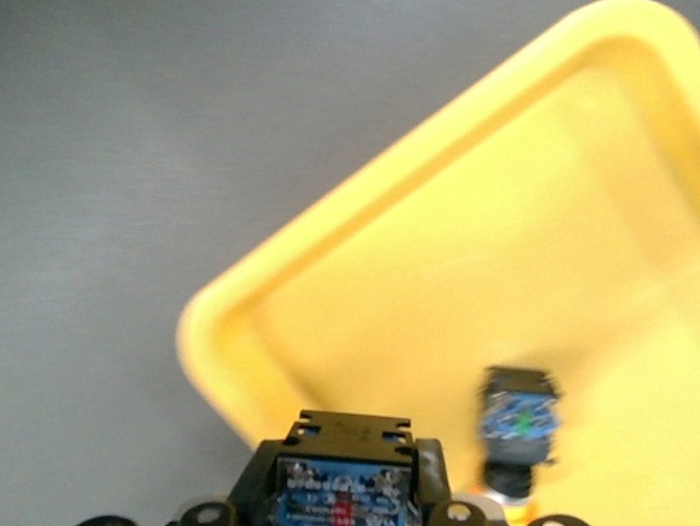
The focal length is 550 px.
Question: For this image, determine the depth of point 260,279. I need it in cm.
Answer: 25.3

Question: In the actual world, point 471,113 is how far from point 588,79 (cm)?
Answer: 6.2

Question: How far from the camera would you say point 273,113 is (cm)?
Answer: 26.4

